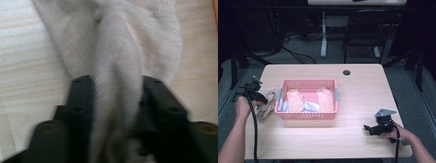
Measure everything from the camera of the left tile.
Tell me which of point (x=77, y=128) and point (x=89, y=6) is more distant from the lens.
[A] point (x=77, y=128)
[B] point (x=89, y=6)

B

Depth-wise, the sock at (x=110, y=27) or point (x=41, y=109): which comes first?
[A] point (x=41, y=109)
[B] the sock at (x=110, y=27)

B

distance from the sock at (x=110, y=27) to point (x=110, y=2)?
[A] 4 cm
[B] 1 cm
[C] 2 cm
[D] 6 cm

C

